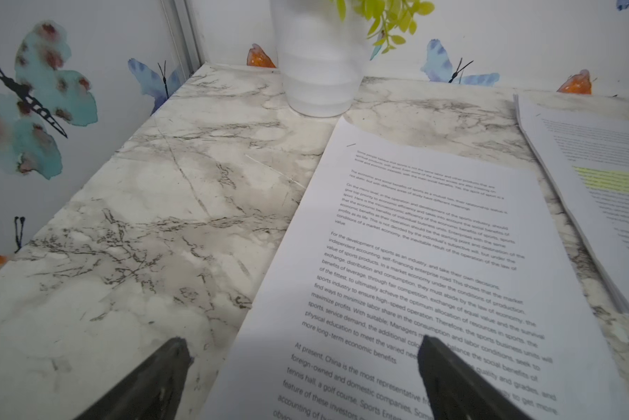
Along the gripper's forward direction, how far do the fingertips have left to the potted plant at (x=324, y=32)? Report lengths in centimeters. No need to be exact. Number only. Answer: 20
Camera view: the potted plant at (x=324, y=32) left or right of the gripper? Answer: right
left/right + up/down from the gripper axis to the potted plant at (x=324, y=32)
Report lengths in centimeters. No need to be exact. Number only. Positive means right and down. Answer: (2, -13)
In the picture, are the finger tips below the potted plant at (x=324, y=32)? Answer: yes
